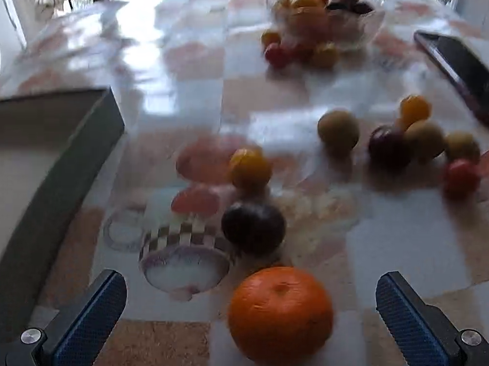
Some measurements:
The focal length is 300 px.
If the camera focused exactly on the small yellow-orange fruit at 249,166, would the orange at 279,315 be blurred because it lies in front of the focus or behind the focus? in front of the focus
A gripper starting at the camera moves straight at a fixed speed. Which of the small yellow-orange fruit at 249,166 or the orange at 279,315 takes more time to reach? the small yellow-orange fruit
